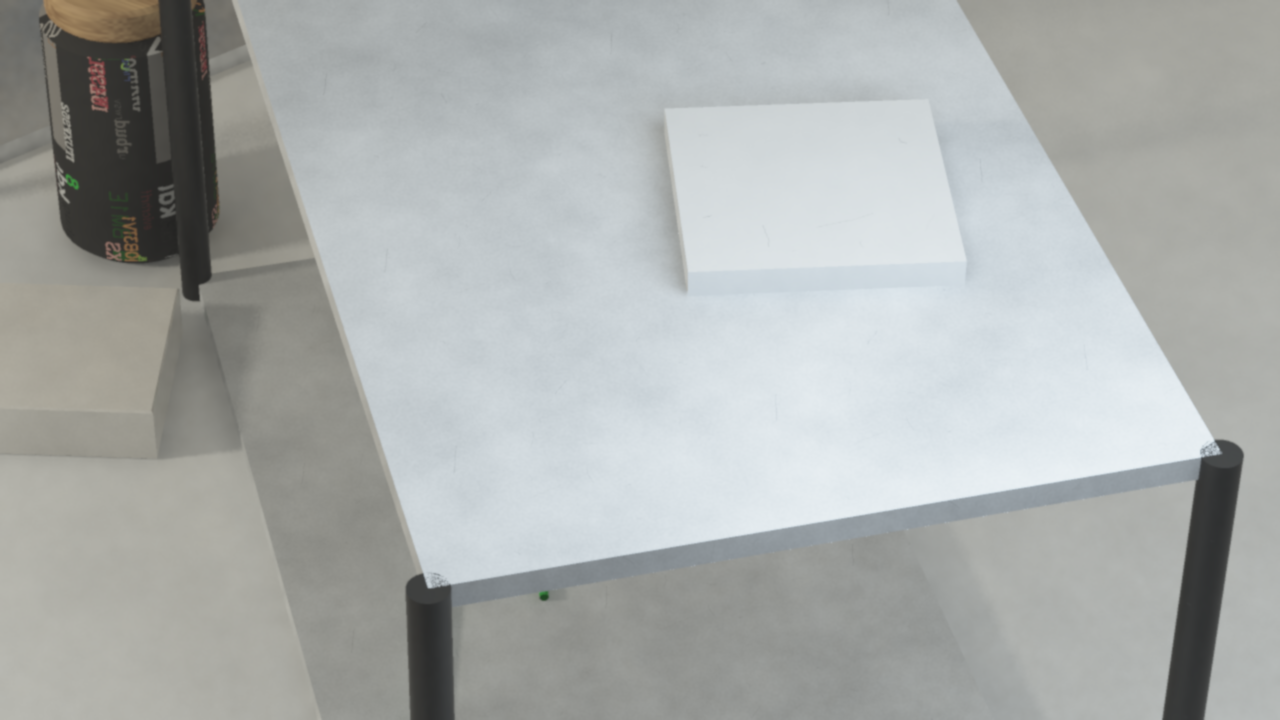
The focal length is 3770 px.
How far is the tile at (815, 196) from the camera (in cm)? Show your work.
True span ≈ 8.8 cm
Edges: (674, 202), (949, 191)
Span in the image = √((949 - 674)² + (202 - 191)²) = 275 px
Distance = focal length × true span / span in the image = 3770 × 8.8 / 275 = 120.6 cm
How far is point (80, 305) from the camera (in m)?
1.541
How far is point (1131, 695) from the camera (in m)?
1.408
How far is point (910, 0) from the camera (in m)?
1.294
